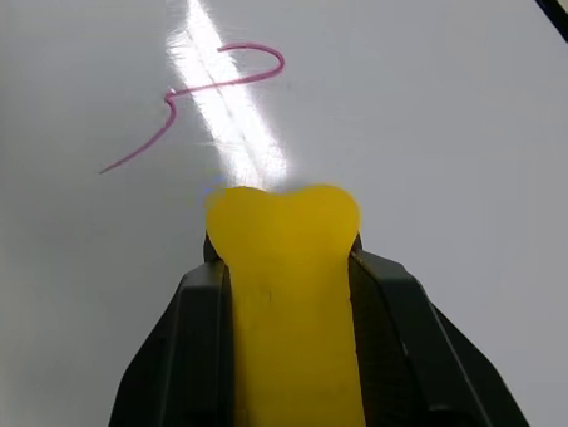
From where this photo was taken, how far away is the yellow eraser seen at (291, 305)? Answer in a sentence.
The yellow eraser seen at (291, 305) lies at roughly 90 mm from the camera.

From where this photo was taken, how far away is the spot at pixel (198, 286)? Answer in a sentence.
The spot at pixel (198, 286) lies at roughly 80 mm from the camera.

From where this photo was taken, how far away is the spot at pixel (337, 220)? Answer in a sentence.
The spot at pixel (337, 220) lies at roughly 101 mm from the camera.

From where this photo was taken, how far away is the spot at pixel (487, 397)? Answer in a sentence.
The spot at pixel (487, 397) lies at roughly 65 mm from the camera.

